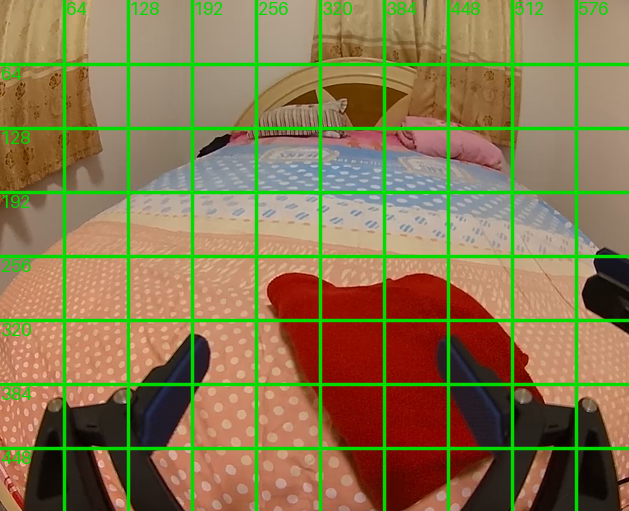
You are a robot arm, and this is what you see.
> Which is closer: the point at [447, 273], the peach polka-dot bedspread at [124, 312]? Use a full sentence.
Comparing how far the point at [447, 273] and the peach polka-dot bedspread at [124, 312] are from the camera, the nearer is the peach polka-dot bedspread at [124, 312].
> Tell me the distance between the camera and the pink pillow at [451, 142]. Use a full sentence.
Measured from the camera, the pink pillow at [451, 142] is 124.9 centimetres away.
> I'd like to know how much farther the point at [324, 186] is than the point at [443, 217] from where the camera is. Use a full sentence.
The camera's distance to the point at [324, 186] is greater than its distance to the point at [443, 217] by 15.1 centimetres.
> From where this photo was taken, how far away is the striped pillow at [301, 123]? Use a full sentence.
The striped pillow at [301, 123] is at a depth of 154.1 centimetres.
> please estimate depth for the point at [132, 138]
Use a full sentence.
The point at [132, 138] is at a depth of 146.6 centimetres.
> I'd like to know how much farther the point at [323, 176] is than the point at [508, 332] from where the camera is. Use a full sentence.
From the viewpoint, the point at [323, 176] is farther than the point at [508, 332] by approximately 55.9 centimetres.
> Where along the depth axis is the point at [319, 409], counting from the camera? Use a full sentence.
The point at [319, 409] lies at roughly 23.7 centimetres from the camera.
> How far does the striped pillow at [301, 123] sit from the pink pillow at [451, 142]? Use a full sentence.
The striped pillow at [301, 123] lies at a distance from the pink pillow at [451, 142] of about 87.1 centimetres.
